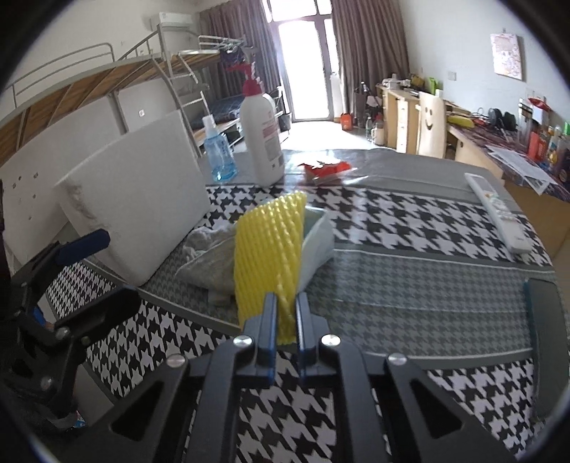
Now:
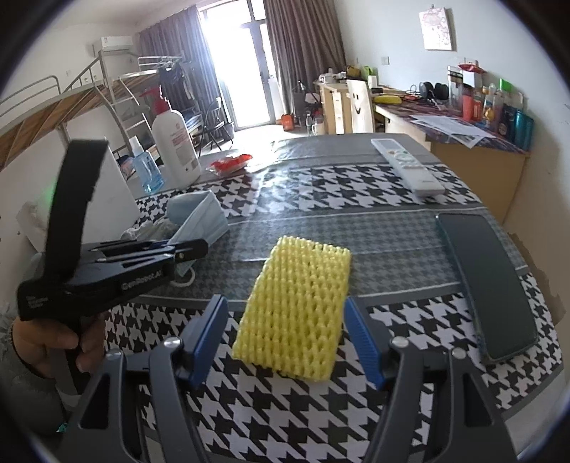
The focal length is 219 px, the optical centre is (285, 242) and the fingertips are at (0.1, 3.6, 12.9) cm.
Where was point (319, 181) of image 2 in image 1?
[426, 215]
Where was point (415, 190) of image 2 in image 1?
[510, 247]
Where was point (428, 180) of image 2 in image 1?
[520, 238]
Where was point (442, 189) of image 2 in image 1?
[530, 250]
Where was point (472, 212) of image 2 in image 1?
[547, 276]
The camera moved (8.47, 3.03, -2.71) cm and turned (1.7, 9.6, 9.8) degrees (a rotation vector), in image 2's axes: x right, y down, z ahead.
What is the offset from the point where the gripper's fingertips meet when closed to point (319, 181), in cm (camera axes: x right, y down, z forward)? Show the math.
In image 1: (426, 215)
Lens distortion: too large to triangulate
Depth ≈ 29.5 cm
Right of the camera ≈ 4.8 cm
Down from the camera ≈ -8.5 cm
Offset = (right, down, depth) - fingertips = (4.8, -8.5, 29.5) - (0.1, 3.6, 12.9) = (4.7, -12.1, 16.6) cm
Between the fingers? no
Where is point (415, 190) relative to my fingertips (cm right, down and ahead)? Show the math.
In image 1: (510, 247)
Lens distortion: too large to triangulate
Depth ≈ 22.8 cm
Right of the camera ≈ 15.8 cm
Down from the camera ≈ -6.4 cm
Offset = (right, down, depth) - fingertips = (15.8, -6.4, 22.8) - (0.1, 3.6, 12.9) = (15.7, -10.0, 9.9) cm
Between the fingers? no
